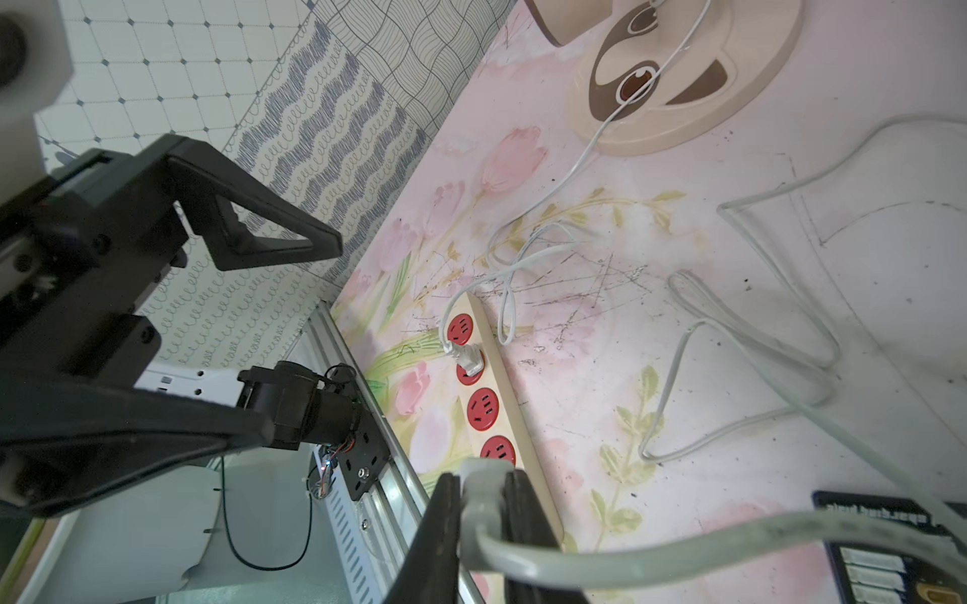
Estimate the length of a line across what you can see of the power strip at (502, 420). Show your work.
Real size ≈ 5.3 cm
Edge pixels: (469, 432), (522, 414)
Size in the image = √((522 - 469)² + (432 - 414)²) = 56 px
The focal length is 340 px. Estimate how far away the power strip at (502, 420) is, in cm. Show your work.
Distance = focal length · real size / size in the image = 340 · 5.3 / 56 = 32.2 cm
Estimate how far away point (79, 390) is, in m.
0.10
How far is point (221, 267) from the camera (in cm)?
19.8
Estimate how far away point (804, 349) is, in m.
0.22
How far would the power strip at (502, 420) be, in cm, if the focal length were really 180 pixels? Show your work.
Distance = focal length · real size / size in the image = 180 · 5.3 / 56 = 17.0 cm
